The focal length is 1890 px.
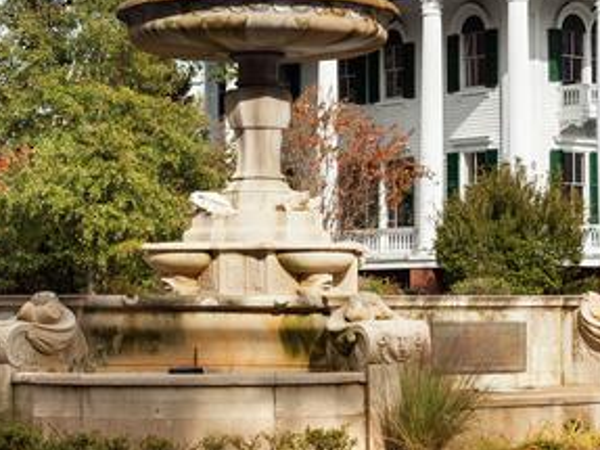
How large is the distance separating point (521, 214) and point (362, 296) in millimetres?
28543

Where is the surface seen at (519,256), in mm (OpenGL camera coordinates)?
(5107, -736, -43825)

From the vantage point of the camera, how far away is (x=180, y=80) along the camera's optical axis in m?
53.1

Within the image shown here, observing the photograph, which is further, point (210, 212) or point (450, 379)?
point (210, 212)

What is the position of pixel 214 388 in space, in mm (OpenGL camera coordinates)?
(-572, -1092, -12813)

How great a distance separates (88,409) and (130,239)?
30.5 m

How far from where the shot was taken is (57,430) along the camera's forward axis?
13069mm

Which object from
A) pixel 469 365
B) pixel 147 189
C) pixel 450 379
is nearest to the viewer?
pixel 450 379

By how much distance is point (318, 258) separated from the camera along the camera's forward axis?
56.0 feet

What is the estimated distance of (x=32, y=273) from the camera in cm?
4536

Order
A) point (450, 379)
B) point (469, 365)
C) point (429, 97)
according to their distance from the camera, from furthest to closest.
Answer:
point (429, 97) → point (469, 365) → point (450, 379)

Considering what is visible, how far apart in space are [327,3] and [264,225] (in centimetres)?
211

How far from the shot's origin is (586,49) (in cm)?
5563

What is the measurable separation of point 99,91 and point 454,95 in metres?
15.3

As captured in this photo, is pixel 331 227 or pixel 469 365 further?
pixel 331 227

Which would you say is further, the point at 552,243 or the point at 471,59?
the point at 471,59

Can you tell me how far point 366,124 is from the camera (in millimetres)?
52508

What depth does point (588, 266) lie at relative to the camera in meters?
50.0

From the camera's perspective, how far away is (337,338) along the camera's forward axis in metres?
14.8

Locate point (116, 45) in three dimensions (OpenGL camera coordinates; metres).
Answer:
(-4.51, 4.42, -46.56)

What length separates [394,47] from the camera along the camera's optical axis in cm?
5767

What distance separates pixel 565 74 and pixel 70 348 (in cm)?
4281

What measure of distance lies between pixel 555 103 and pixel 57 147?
17.6m
